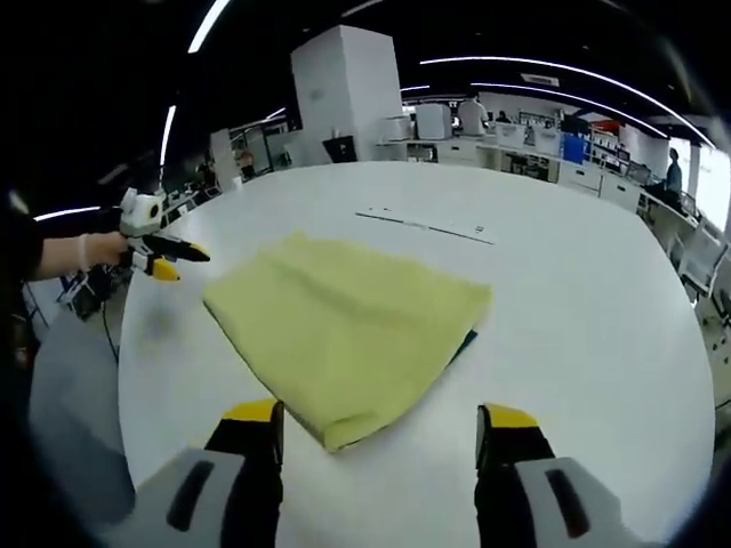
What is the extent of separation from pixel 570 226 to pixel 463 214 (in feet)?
0.78

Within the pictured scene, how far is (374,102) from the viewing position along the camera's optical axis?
7.542 ft

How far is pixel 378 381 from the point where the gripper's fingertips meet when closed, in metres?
0.05

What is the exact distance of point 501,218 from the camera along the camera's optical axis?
39.9 centimetres

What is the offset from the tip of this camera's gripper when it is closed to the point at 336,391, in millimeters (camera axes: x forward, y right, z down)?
(43, -42, 19)

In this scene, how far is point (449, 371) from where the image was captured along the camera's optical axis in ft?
0.60

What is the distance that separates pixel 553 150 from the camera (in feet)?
4.57

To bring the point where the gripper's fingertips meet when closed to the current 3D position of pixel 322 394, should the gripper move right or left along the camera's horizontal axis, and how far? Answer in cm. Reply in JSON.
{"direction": "left", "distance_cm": 5.2}

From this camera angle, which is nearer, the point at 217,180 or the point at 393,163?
the point at 393,163

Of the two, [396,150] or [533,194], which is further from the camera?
[396,150]

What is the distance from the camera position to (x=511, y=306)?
0.23m

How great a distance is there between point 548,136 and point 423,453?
7.759 feet

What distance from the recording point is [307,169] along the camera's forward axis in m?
1.25

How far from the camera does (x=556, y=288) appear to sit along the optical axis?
0.24 meters

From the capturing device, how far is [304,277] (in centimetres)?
30.3

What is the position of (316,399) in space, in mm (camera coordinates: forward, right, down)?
(166, -45, 80)

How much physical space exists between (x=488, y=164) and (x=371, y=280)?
257.0 cm

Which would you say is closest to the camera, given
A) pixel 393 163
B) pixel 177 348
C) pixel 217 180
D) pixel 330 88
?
pixel 177 348

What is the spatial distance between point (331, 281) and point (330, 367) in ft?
0.40

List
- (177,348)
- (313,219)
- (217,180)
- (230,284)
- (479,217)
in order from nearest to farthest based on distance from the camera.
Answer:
(177,348) < (230,284) < (479,217) < (313,219) < (217,180)

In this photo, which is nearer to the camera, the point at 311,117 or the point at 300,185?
the point at 300,185

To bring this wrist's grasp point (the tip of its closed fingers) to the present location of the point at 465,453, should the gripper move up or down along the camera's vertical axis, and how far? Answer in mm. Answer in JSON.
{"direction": "down", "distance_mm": 53}

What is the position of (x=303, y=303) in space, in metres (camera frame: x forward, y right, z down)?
(0.265, -0.084, 0.012)

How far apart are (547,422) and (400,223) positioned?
14.83 inches

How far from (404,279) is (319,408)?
17.3 cm

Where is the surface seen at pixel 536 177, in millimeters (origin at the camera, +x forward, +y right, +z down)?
(3275, 2851, -2063)

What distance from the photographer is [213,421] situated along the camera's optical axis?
6.26 inches
